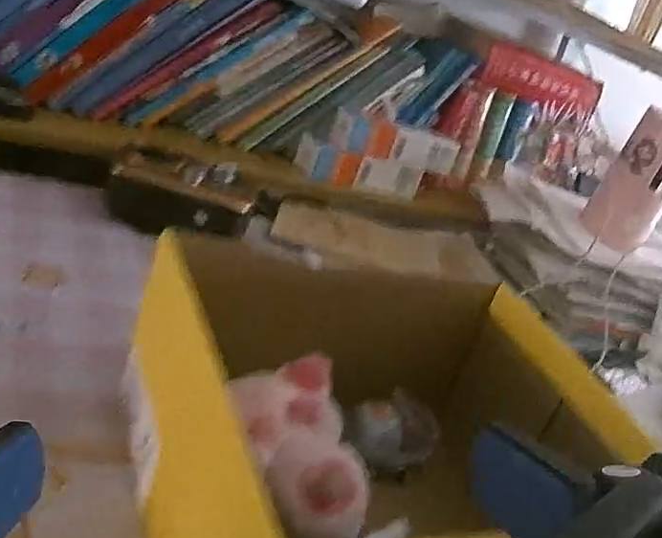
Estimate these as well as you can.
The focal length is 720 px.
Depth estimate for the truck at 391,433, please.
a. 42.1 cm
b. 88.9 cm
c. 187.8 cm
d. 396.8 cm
a.
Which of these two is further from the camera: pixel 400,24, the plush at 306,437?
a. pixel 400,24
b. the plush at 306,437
a.
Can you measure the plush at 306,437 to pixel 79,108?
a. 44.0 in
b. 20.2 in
b.
